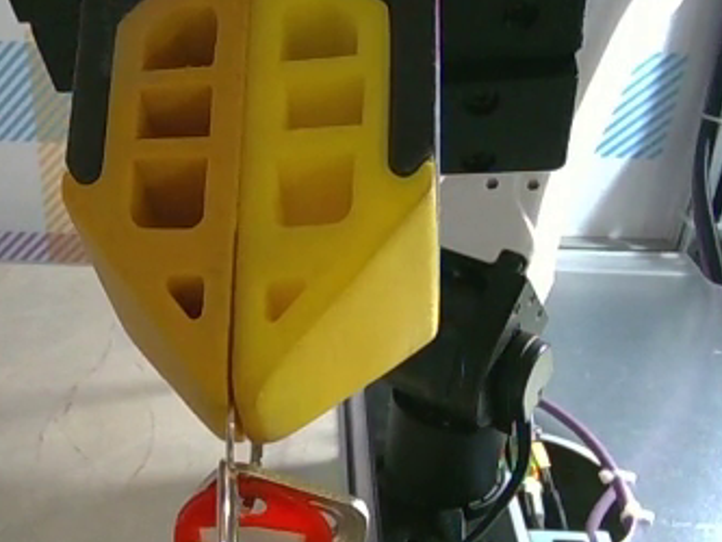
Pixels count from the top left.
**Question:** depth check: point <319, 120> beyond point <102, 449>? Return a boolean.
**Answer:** false

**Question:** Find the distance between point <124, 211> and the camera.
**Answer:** 10.8cm

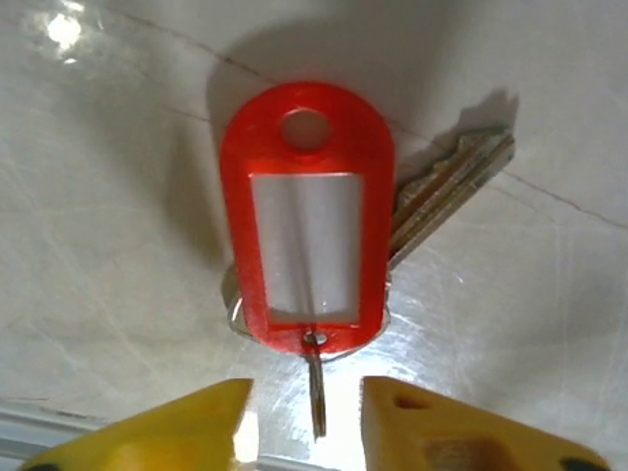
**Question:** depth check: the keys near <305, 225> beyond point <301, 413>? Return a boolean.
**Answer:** false

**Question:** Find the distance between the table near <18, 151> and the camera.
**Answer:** 6.7cm

